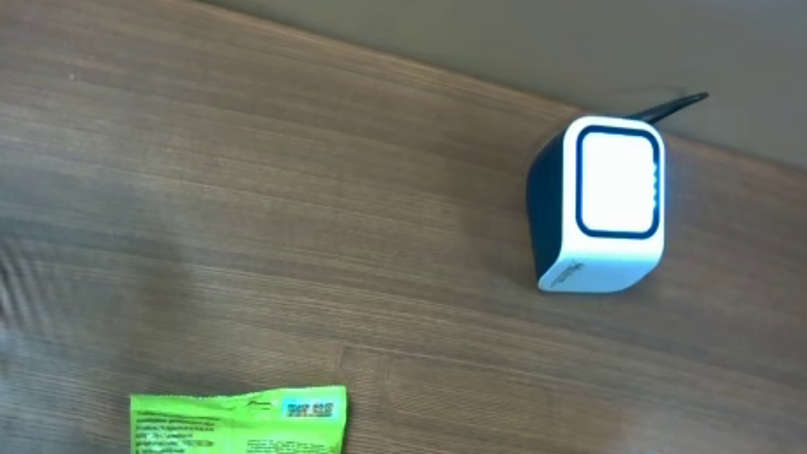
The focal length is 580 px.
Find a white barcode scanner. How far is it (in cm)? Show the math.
Location: (595, 177)
Edges: (532, 166), (665, 203)
Size in the image = √((665 − 532)² + (203 − 166)²) = 138 px
True size ≈ 10.4 cm
Depth = focal length × true size ÷ size in the image = 580 × 10.4 ÷ 138 = 43.7 cm
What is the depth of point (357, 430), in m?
0.411
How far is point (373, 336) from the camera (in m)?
0.437
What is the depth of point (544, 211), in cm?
46.3
